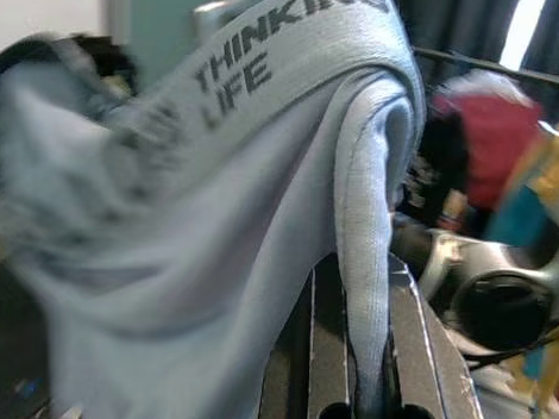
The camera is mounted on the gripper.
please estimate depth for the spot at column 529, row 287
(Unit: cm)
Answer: Around 32.9 cm.
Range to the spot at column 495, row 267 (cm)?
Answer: That's 34.2 cm.
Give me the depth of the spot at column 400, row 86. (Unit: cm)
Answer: Roughly 9.9 cm.
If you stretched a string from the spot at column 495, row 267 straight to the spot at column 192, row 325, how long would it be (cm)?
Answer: 27.2 cm
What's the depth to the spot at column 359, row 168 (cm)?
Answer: 8.6 cm or so.
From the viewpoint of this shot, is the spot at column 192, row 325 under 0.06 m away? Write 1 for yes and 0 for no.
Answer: 0
